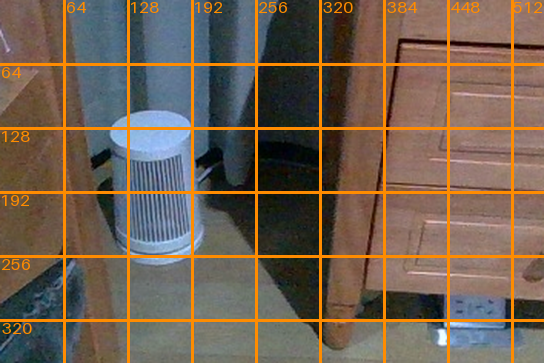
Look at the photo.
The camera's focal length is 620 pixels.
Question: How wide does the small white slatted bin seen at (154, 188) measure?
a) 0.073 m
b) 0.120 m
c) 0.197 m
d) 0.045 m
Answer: b)

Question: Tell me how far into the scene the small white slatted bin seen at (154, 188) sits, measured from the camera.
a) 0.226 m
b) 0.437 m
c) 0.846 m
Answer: c)

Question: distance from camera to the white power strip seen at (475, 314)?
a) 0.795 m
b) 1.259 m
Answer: a)

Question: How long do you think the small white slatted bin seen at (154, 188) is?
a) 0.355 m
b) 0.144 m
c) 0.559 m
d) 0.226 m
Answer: d)

